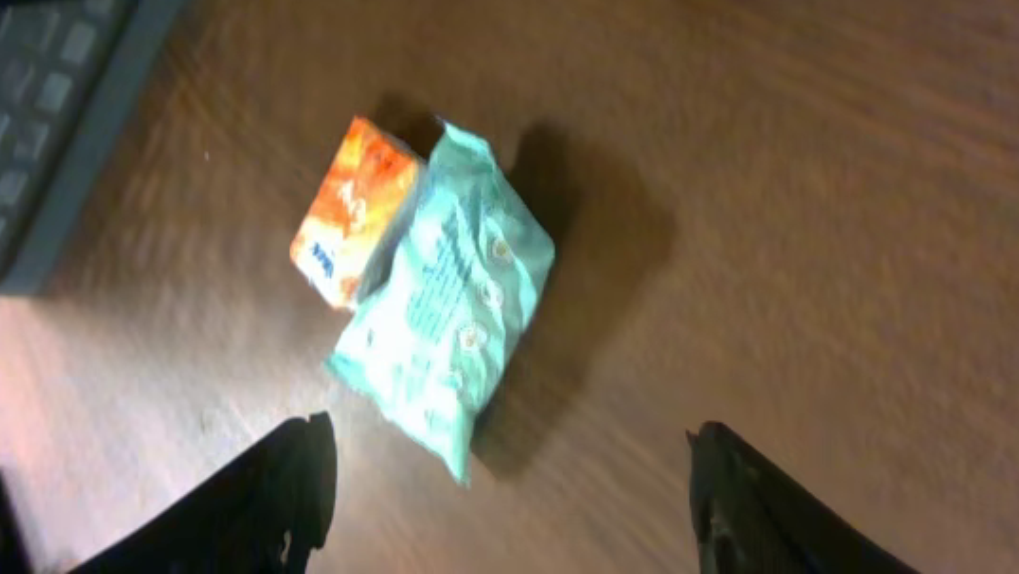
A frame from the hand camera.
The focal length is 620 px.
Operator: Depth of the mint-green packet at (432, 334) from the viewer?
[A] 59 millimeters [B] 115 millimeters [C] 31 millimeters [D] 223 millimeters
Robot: D
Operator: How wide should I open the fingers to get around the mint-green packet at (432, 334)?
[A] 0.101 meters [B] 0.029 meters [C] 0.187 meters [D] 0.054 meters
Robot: D
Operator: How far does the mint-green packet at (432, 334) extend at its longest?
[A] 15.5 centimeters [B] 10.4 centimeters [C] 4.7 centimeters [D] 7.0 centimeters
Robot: B
